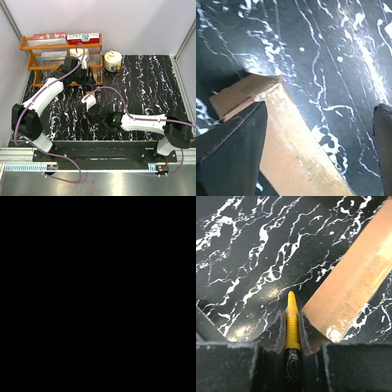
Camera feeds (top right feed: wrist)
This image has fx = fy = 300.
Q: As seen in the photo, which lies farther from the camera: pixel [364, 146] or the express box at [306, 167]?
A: Pixel [364, 146]
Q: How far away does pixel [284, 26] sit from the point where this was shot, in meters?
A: 0.328 m
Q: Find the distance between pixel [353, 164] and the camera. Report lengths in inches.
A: 14.9 in
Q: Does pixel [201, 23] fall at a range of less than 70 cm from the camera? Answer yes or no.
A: Yes
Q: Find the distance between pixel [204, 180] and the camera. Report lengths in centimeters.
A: 7.7 cm
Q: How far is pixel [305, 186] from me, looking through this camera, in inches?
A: 10.2 in
